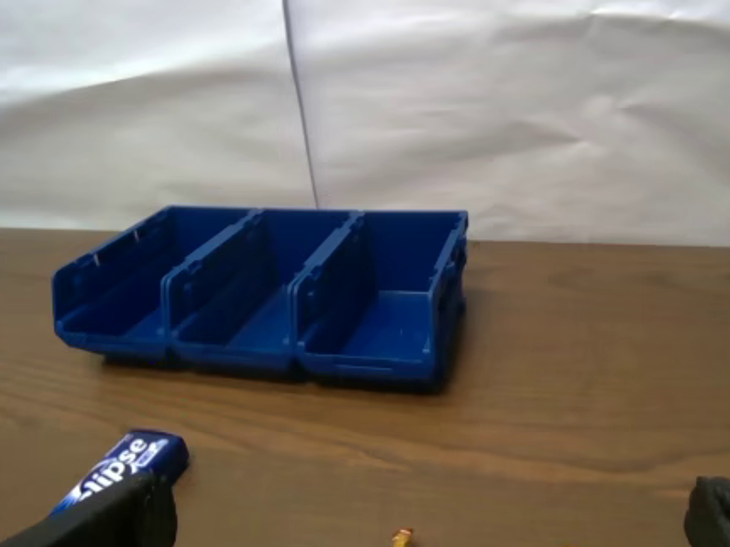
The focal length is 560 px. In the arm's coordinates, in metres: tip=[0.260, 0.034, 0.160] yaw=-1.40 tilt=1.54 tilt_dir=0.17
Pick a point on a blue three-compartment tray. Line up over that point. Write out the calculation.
Blue three-compartment tray: at (234, 289)
Going straight down, the gripper lands: below the image
Error right in the image ≈ -0.183 m
Error up in the image ≈ 0.335 m
Image right, in the arm's axes = (cos(yaw), sin(yaw)) = (cos(-1.40), sin(-1.40)) = (0.170, -0.985)
Image up, in the arm's axes = (-sin(yaw), cos(yaw)) = (0.985, 0.170)
Move = error right × image right + error up × image up = -0.183 × (0.170, -0.985) + 0.335 × (0.985, 0.170) = (0.299, 0.237) m
Target = tip + move = (0.260, 0.034) + (0.299, 0.237) = (0.559, 0.271) m
Distance to move = √(0.299² + 0.237²) = 0.382 m
Lined up already (within 0.02 m)? 0.382 ≥ 0.02, so no
